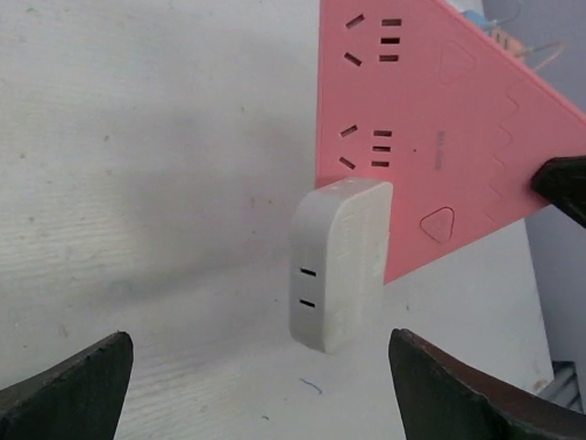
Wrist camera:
The white plug, length end to end? In m, please. Digits only. 0.067
